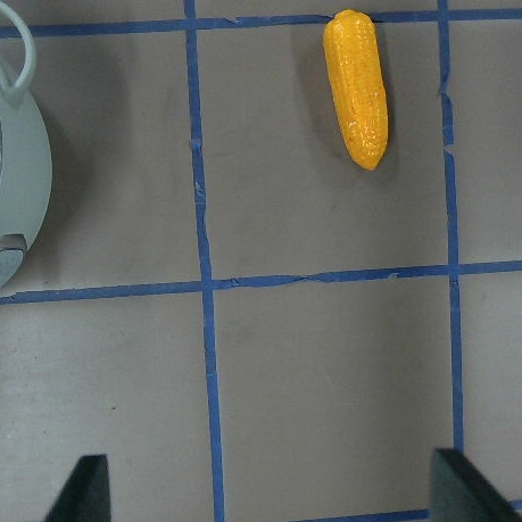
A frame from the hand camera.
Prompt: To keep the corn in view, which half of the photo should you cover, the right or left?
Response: left

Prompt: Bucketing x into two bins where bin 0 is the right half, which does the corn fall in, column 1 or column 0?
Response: column 0

